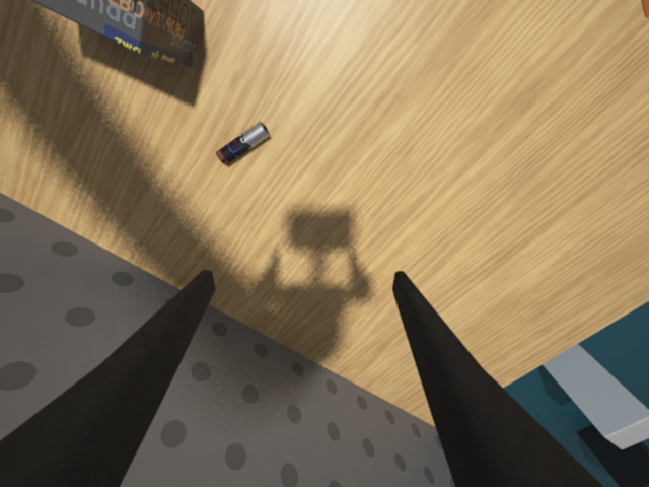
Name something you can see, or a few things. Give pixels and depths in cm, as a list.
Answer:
- battery [242,143]: 24.1 cm

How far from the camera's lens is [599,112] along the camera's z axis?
0.812ft

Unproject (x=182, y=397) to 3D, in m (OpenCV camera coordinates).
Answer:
(-0.128, 0.138, 0.246)

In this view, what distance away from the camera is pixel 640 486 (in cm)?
150.0

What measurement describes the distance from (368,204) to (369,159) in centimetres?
4.5

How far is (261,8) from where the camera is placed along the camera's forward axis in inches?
8.26

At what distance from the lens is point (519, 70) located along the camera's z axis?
0.231 meters

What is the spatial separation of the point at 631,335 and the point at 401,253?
1915 mm

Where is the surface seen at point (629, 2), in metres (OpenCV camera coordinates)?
(0.236, -0.187, 0.212)

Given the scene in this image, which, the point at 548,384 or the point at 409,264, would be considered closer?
the point at 409,264

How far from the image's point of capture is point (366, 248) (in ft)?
1.009

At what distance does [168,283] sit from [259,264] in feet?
0.368

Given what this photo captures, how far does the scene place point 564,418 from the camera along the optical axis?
1743 millimetres

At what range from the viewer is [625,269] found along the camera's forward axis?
1.073 feet

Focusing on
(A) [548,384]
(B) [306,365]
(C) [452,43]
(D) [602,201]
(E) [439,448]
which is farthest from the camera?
(A) [548,384]

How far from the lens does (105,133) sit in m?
0.248

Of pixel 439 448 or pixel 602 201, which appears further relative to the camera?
pixel 439 448

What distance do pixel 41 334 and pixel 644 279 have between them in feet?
2.049
